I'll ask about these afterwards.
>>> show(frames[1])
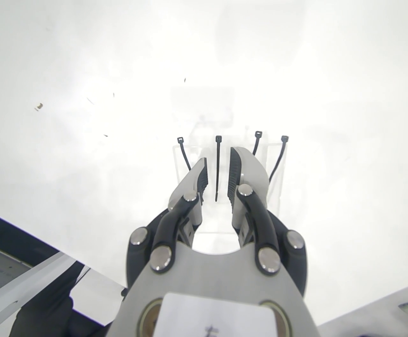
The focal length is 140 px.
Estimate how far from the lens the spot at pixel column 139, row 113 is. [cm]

15.5 cm

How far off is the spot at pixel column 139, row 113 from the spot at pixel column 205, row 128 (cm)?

7.5 cm

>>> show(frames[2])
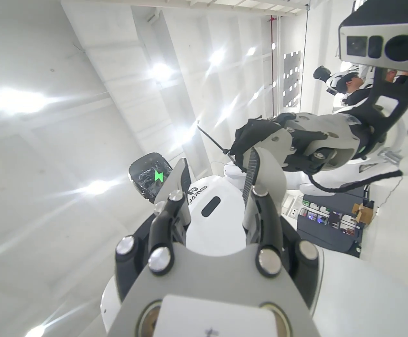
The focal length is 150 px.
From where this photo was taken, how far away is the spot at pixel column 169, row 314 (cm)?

5.2 cm

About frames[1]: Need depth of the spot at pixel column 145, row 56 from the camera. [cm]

13.7 cm

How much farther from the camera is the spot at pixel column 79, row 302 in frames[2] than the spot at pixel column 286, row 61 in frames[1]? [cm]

364.3 cm

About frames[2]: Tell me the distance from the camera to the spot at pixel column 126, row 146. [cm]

391.9 cm

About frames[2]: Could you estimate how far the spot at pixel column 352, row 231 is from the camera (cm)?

338.1 cm

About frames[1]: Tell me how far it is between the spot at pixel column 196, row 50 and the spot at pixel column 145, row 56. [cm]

5.0 cm

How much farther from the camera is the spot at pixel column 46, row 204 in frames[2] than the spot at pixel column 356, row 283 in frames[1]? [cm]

298.5 cm

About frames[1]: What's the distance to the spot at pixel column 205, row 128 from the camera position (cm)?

15.6 cm

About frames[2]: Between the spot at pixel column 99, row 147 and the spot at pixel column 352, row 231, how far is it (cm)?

651.3 cm

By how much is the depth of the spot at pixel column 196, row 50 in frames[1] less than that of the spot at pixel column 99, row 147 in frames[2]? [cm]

350.0 cm

